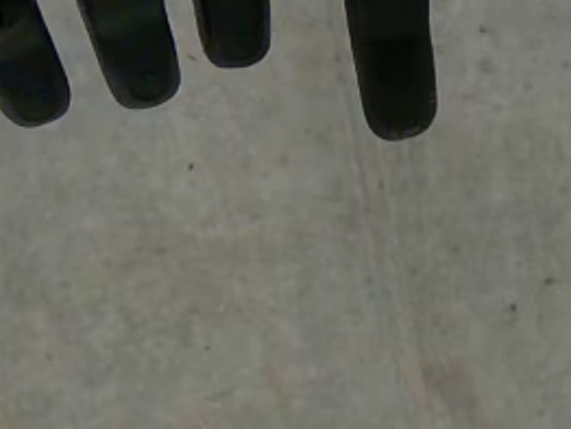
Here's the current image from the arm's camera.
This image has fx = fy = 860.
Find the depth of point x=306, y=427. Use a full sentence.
Relative to the camera, point x=306, y=427 sits at a depth of 678 millimeters.
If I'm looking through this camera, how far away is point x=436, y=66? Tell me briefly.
Point x=436, y=66 appears at a camera distance of 690 millimeters.
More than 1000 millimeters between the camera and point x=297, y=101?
no
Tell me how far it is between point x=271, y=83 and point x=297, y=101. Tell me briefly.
The distance from point x=271, y=83 to point x=297, y=101 is 23 millimeters.
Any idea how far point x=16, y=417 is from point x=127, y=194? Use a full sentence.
In the real scene, point x=16, y=417 and point x=127, y=194 are separated by 183 millimeters, point to point.
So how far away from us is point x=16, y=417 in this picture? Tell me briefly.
The camera depth at point x=16, y=417 is 642 millimeters.
